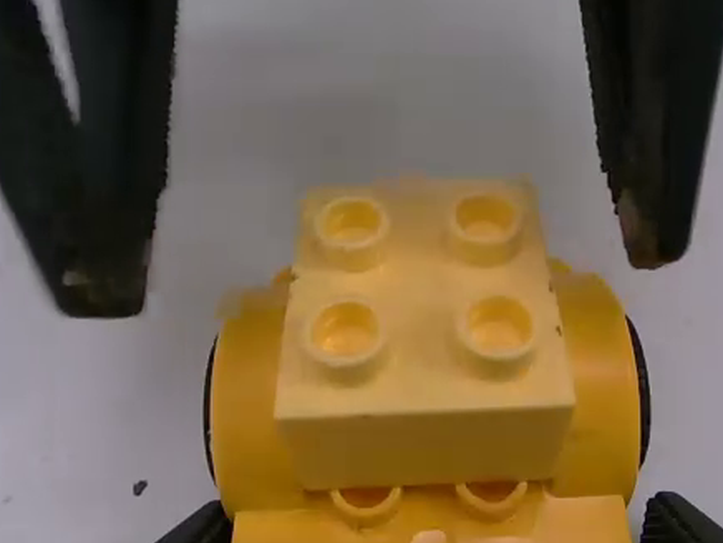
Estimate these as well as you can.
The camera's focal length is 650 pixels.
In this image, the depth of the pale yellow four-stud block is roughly 0.08 m.
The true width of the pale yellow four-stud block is 0.03 m.
